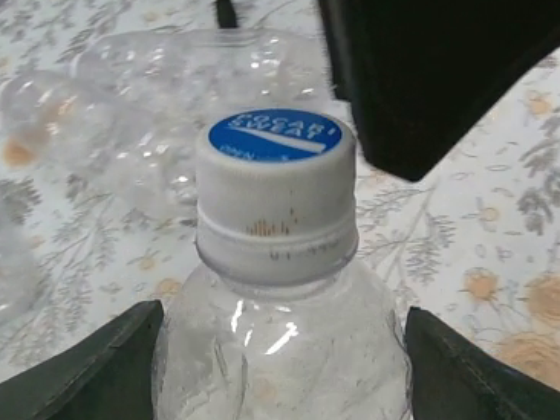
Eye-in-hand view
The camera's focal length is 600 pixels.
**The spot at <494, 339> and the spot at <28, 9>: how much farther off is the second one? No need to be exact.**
30 centimeters

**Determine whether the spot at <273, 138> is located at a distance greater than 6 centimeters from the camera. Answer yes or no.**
yes

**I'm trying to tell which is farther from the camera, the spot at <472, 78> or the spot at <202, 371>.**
the spot at <202, 371>

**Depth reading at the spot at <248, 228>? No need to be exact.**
10 centimeters

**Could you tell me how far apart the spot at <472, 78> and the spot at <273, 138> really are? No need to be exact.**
3 centimeters

